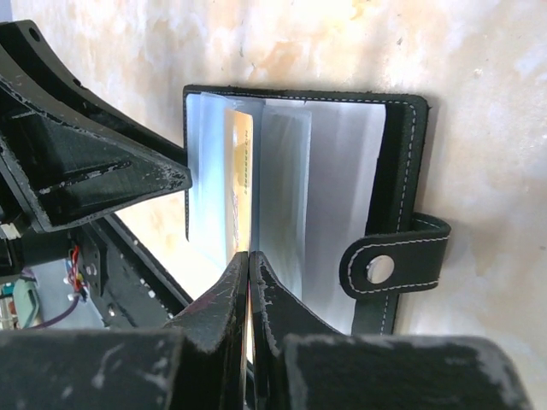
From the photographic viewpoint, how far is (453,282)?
13.4 cm

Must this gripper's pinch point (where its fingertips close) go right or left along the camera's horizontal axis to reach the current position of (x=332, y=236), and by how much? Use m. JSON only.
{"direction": "right", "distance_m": 0.033}

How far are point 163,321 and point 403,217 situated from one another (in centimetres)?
25.4

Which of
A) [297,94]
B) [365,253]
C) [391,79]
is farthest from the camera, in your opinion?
[297,94]

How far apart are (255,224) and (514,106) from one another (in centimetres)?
11.9

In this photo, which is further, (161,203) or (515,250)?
(161,203)

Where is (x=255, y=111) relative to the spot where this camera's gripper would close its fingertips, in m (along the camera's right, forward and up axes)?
(0.001, 0.026, 0.066)

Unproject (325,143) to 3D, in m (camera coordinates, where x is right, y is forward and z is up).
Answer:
(0.020, 0.148, 0.024)

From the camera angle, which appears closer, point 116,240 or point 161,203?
point 161,203

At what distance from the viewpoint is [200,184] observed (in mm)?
222

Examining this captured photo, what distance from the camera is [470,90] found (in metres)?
0.119

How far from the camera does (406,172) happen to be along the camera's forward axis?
128 mm

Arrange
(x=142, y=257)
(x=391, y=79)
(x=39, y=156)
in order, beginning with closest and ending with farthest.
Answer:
1. (x=391, y=79)
2. (x=39, y=156)
3. (x=142, y=257)

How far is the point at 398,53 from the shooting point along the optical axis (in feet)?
0.438

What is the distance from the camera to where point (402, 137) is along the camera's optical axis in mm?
126

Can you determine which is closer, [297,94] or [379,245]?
[379,245]

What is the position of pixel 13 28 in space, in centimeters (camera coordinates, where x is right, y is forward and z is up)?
(-13.4, 18.3, 9.1)

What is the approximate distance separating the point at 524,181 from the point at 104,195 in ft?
0.624

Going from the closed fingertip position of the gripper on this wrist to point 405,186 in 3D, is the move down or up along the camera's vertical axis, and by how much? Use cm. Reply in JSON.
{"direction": "up", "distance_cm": 2.8}

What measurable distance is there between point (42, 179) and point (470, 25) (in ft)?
0.648

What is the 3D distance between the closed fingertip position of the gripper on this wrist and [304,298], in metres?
0.042

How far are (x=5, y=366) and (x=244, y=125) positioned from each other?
15.2 cm

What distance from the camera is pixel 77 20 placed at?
344 millimetres

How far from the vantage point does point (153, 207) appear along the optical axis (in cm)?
29.6

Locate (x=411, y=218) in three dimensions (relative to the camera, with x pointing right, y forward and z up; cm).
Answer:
(4.9, 13.4, -0.5)

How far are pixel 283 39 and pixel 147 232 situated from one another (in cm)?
20.9

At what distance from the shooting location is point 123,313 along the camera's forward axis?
377mm
